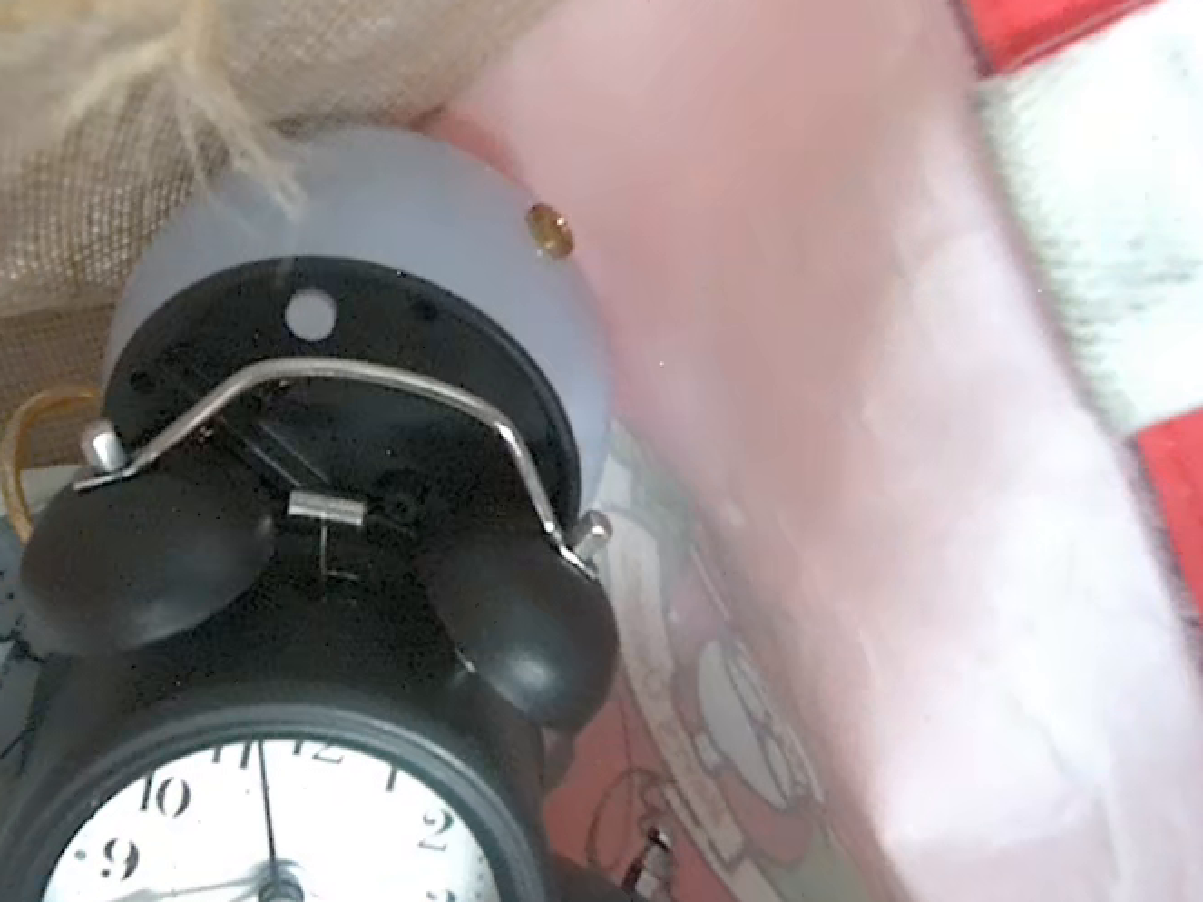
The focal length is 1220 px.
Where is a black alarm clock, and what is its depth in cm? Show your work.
Position in the image: (314, 607)
Edges: (26, 626), (609, 686)
Apparent size = sqrt((609 - 26)^2 + (686 - 626)^2) = 586 px
Physical size ≈ 8.2 cm
Distance from the camera = focal length * physical size / apparent size = 1220 * 8.2 / 586 = 17.1 cm
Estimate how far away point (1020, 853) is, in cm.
15.3
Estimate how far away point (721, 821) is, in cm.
23.1
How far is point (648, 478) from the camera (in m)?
0.208
